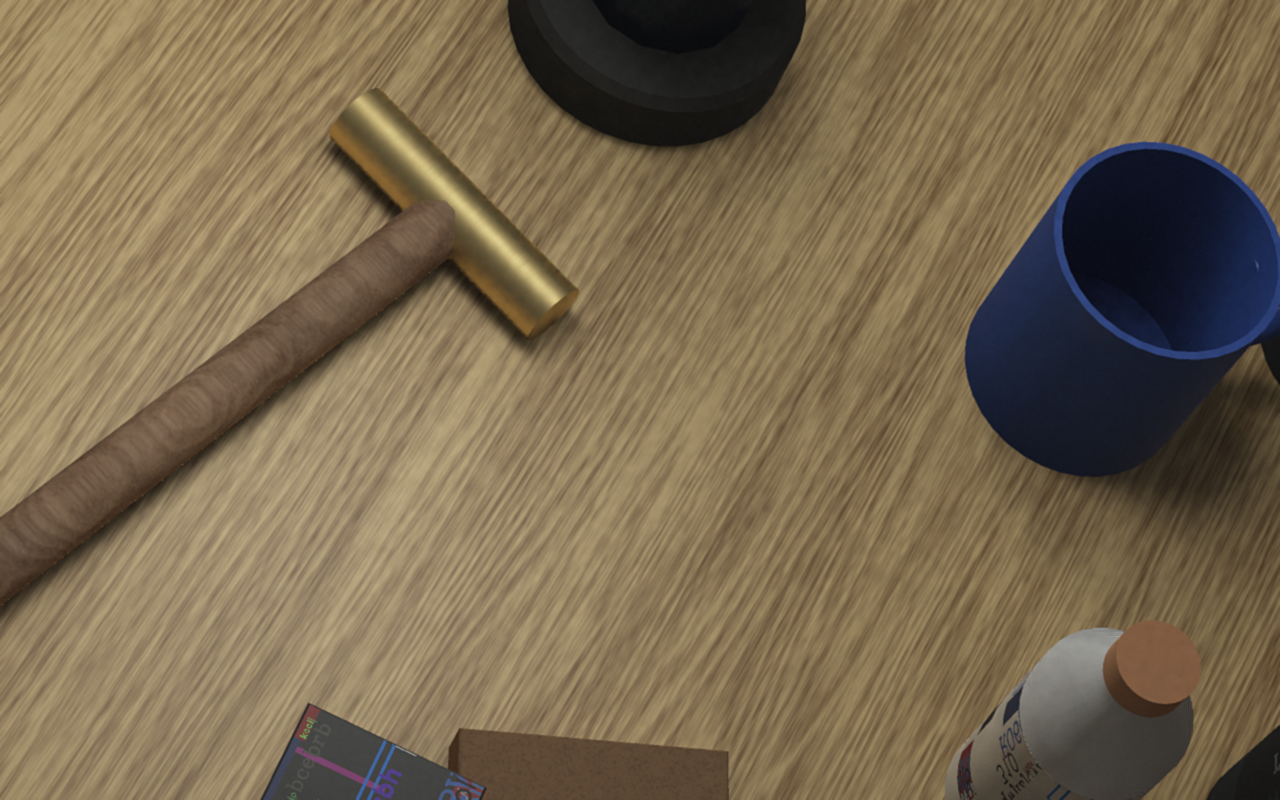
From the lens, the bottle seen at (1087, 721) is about 1.19 m away.
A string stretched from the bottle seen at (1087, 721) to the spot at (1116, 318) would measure 0.25 m.
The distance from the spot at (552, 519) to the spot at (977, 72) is 0.28 m.
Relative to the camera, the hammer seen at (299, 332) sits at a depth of 1.29 m.
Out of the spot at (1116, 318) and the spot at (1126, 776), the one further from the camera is the spot at (1116, 318).
